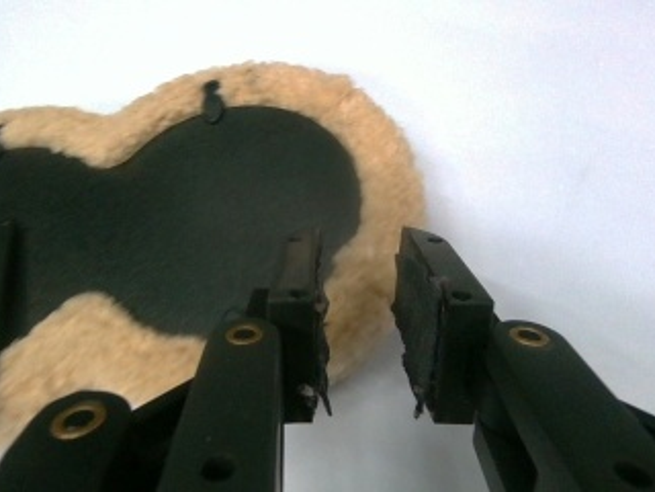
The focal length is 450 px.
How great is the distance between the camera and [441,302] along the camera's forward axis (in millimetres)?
76

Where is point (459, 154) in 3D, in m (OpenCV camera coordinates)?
(0.052, -0.036, 0.176)

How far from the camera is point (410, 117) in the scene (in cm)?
18.7

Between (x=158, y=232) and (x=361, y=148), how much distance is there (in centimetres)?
7.6

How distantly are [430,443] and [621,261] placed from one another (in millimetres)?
86

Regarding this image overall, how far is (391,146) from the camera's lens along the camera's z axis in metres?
0.157

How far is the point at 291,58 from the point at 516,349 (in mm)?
188

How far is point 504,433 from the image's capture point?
0.067m

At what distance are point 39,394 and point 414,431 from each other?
104 mm

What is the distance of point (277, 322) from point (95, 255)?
0.102 metres

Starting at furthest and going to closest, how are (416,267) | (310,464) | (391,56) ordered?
(391,56) → (310,464) → (416,267)

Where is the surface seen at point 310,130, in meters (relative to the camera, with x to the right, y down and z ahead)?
(-0.007, -0.043, 0.165)

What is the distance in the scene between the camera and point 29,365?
0.406 feet

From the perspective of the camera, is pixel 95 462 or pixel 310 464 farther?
pixel 310 464

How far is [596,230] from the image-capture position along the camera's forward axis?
154mm

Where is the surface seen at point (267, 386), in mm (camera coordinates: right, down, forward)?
(-8, 19, 60)

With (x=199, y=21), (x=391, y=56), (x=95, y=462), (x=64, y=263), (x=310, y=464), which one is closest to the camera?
(x=95, y=462)

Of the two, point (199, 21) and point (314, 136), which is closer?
point (314, 136)

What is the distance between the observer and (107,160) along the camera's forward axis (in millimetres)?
170

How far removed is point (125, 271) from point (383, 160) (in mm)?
93

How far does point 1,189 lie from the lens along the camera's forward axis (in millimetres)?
171

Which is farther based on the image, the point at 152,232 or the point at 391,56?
the point at 391,56

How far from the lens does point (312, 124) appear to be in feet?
0.544
